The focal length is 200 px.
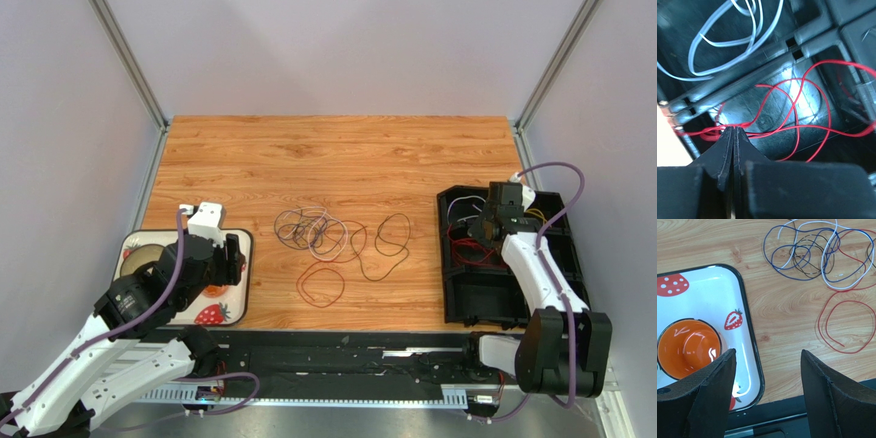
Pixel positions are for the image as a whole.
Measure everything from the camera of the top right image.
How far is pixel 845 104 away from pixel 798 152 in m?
0.082

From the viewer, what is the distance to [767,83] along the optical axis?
0.735 feet

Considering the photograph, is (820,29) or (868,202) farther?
(820,29)

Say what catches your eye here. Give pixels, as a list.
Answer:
- red cable (797, 107)
- white cable (724, 67)

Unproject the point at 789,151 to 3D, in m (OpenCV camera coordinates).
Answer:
(0.026, 0.050, 0.243)

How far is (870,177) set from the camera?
165mm

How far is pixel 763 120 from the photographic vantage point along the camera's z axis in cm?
23.4

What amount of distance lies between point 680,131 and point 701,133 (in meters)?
0.027

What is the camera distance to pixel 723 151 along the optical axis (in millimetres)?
92

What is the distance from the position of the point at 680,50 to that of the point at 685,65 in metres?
0.017

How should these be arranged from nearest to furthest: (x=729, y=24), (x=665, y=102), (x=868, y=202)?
(x=868, y=202) → (x=665, y=102) → (x=729, y=24)

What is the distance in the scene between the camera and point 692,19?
0.205 metres

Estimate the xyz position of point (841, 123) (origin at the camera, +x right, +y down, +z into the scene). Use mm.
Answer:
(82, 16, 233)

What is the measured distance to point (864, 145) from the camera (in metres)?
0.192

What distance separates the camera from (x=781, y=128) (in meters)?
0.233

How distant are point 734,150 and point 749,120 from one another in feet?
0.458

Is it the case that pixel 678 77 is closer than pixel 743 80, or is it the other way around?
pixel 743 80

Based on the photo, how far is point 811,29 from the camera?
0.454 feet
